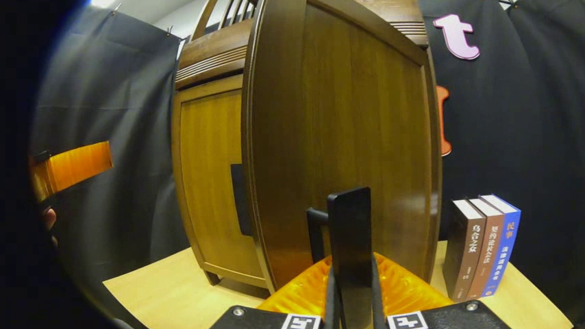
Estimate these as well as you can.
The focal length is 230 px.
As far as I can tell, the spot at (304, 211) is 15.5 cm from the camera.
The camera is separated from the spot at (300, 105) by 15.0 cm.
The spot at (264, 164) has a depth from the camera of 13.6 cm.
